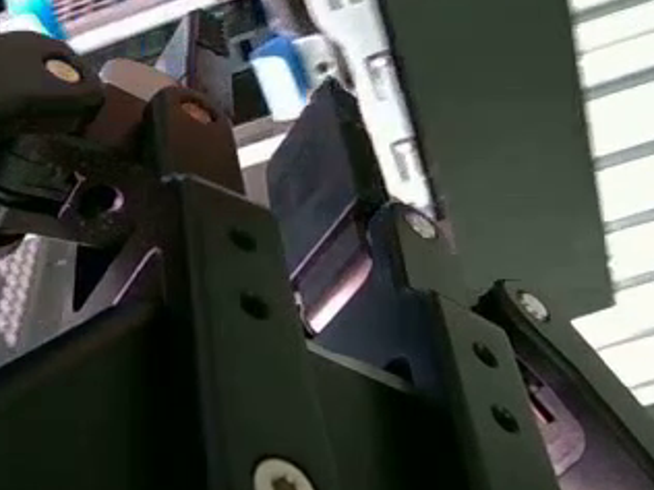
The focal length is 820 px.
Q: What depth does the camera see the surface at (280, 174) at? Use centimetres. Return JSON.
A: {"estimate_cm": 15.1}
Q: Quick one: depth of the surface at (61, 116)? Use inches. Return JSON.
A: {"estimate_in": 3.9}
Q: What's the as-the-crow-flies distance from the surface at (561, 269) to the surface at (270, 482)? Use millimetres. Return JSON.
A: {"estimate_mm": 151}
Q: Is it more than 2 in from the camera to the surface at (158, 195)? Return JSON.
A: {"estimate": true}
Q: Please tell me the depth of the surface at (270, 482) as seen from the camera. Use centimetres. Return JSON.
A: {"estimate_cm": 6.8}
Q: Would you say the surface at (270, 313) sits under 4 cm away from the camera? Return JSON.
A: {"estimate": false}
